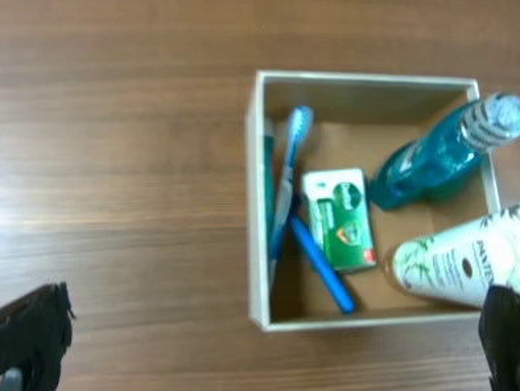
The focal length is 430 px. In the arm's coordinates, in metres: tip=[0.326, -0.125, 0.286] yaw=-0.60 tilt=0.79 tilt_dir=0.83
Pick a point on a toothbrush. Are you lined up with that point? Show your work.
Toothbrush: pixel (298, 127)
Spot straight below the gripper: (225, 297)
Error right in the picture ≈ 0.056 m
Error up in the picture ≈ 0.148 m
Picture right, in the arm's axes = (cos(yaw), sin(yaw)) = (cos(-0.60), sin(-0.60)) = (0.825, -0.565)
Picture up, in the arm's axes = (-sin(yaw), cos(yaw)) = (0.565, 0.825)
Move = error right × picture right + error up × picture up = 0.056 × (0.825, -0.565) + 0.148 × (0.565, 0.825) = (0.130, 0.090) m
Goal = tip + move = (0.326, -0.125) + (0.130, 0.090) = (0.456, -0.035) m
Distance to move = √(0.130² + 0.090²) = 0.158 m
Lined up (within 0.02 m)? 0.158 ≥ 0.02, so no
